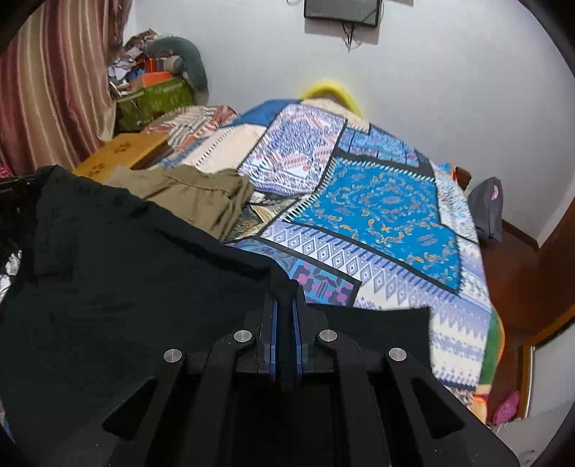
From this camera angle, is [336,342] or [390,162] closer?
[336,342]

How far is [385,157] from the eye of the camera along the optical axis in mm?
448

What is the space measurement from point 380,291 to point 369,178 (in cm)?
24.5

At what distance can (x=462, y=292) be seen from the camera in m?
0.228

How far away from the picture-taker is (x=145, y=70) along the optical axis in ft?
3.237

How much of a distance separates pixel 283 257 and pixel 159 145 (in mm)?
660

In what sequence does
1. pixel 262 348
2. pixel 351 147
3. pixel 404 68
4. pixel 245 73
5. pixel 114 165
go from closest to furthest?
pixel 262 348 < pixel 351 147 < pixel 114 165 < pixel 404 68 < pixel 245 73

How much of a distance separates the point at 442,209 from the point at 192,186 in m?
0.446

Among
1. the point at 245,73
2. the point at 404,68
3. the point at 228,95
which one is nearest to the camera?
the point at 404,68

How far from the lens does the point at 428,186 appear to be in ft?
1.209

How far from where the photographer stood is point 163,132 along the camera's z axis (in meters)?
0.722

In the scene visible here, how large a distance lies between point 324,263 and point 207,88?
1670mm

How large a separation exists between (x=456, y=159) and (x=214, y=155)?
1.444m

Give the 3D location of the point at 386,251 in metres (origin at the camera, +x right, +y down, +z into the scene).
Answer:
(0.122, 0.022, 0.255)

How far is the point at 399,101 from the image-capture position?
1.014 m

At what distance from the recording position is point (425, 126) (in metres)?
1.048

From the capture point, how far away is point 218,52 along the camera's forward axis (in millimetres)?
1095

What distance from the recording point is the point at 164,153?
26.19 inches

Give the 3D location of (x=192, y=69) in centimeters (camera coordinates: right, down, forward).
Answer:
(-63.5, -113.0, 111.5)

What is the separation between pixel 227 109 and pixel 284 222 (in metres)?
0.777

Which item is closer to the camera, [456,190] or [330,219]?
[330,219]

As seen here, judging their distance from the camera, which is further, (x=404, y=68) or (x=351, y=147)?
(x=404, y=68)

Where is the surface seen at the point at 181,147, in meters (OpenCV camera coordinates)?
(-0.395, -0.329, 0.730)
